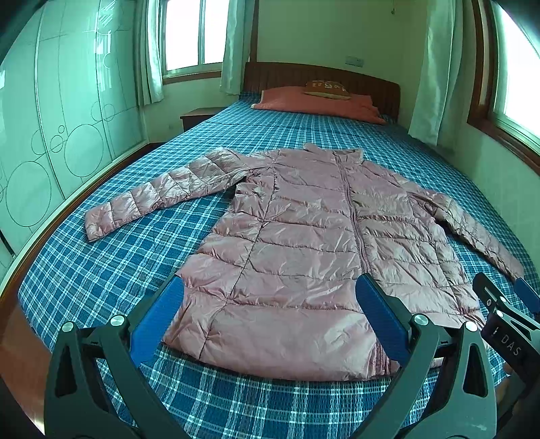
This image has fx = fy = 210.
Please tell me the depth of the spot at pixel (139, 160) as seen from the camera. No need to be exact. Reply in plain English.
From the lens, the spot at pixel (139, 160) is about 0.62 meters away.

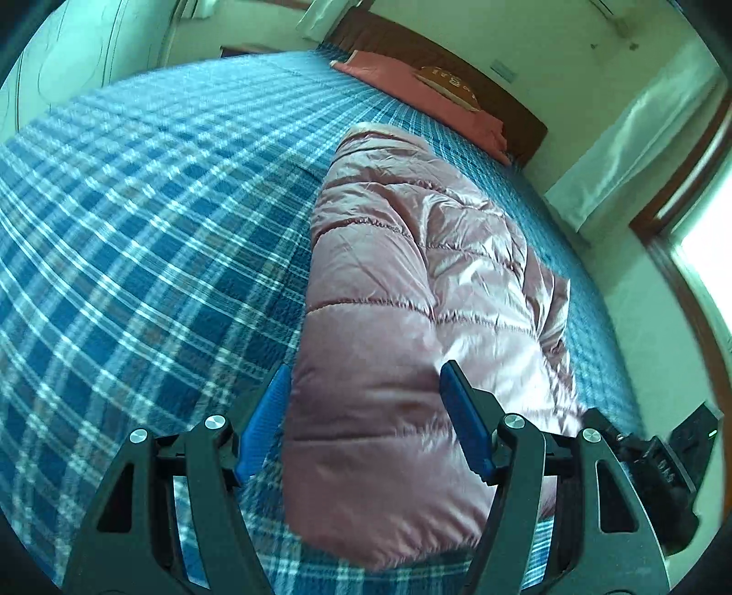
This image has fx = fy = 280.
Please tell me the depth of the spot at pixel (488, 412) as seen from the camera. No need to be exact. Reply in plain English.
From the lens, the spot at pixel (488, 412) is about 0.08 meters away.

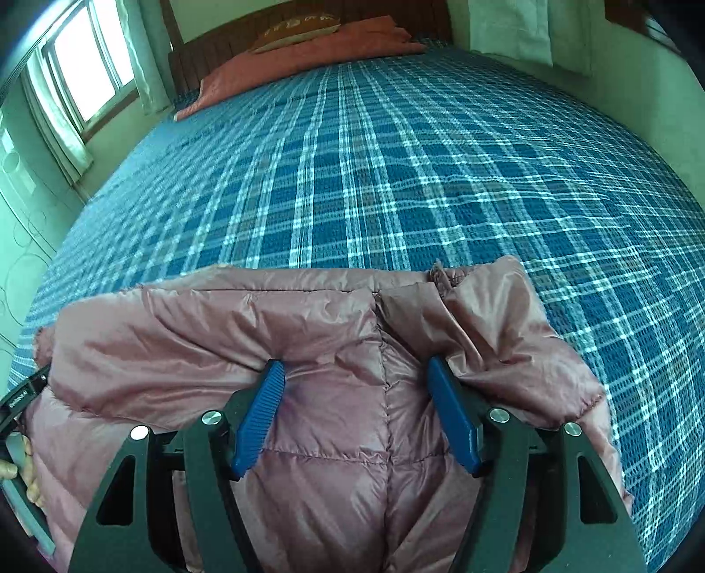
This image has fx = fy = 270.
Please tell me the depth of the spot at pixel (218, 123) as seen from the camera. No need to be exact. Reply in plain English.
From the lens, the spot at pixel (218, 123) is about 0.47 meters away.

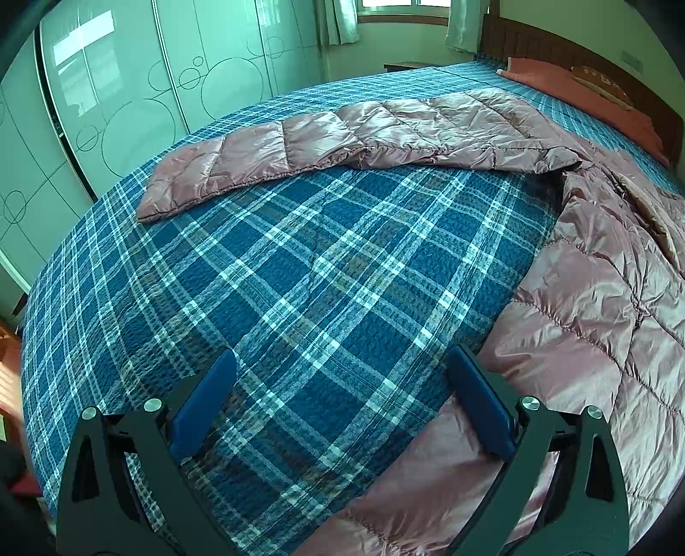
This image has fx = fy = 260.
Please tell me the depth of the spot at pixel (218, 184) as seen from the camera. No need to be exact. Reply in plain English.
From the lens, the spot at pixel (218, 184) is about 0.21 meters away.

